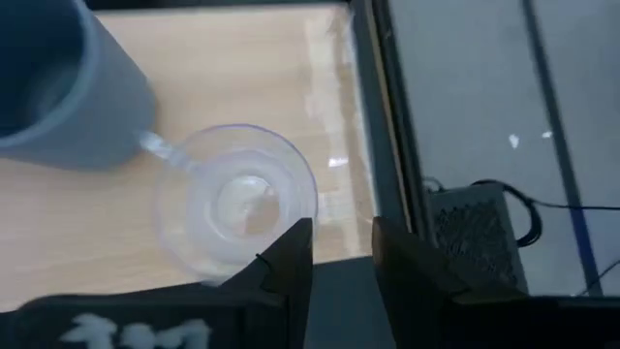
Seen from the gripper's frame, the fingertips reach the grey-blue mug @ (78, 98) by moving 10.7cm left, 4.1cm up and 3.6cm forward.
